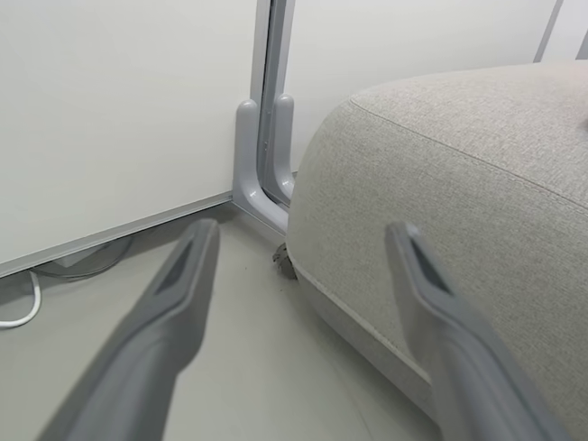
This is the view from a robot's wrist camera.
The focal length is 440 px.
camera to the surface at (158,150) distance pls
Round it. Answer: Approx. 0.64 metres
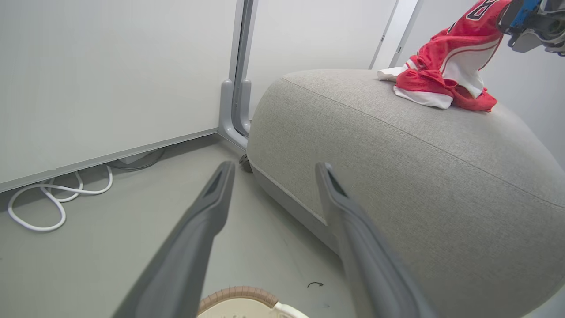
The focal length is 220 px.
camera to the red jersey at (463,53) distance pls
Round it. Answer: Approx. 0.35 metres
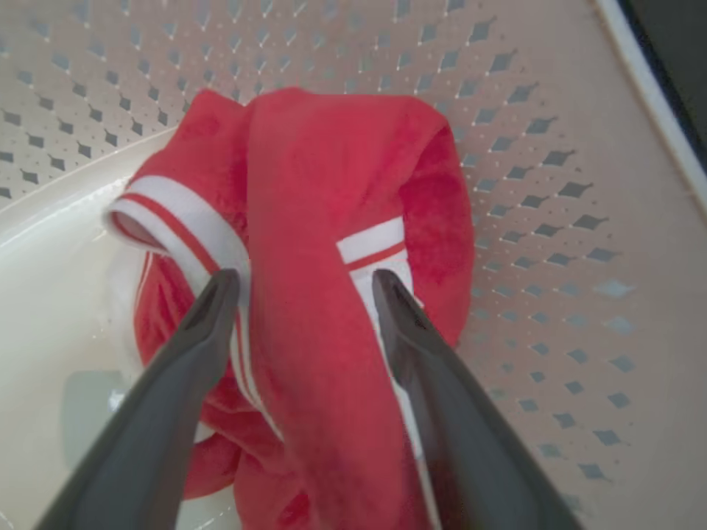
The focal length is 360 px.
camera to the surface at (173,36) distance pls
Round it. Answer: Approx. 0.12 metres
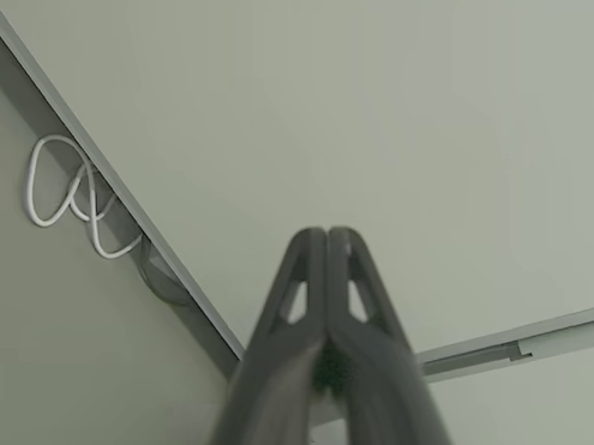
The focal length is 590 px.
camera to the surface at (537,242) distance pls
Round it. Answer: Approx. 0.78 metres
